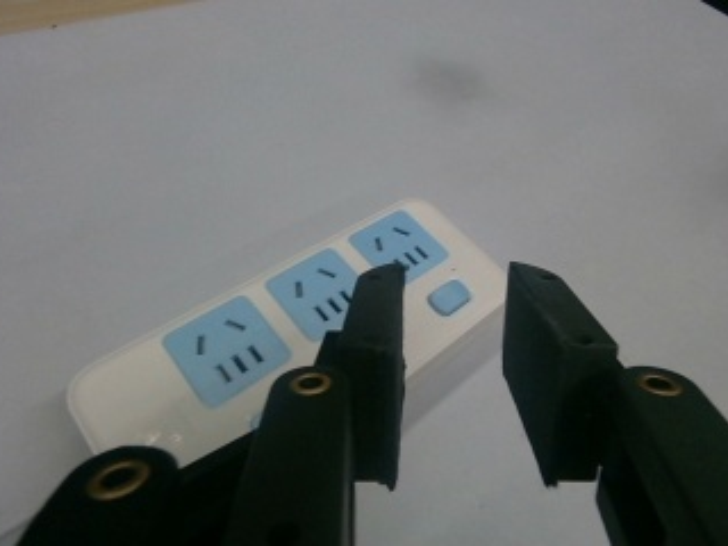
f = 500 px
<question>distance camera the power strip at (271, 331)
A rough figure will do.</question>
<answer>Around 8 inches</answer>
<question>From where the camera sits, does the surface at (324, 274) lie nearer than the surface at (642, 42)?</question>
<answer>Yes</answer>
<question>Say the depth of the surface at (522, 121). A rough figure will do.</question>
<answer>Around 13 inches</answer>
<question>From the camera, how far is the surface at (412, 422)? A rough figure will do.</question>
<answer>Around 8 inches</answer>
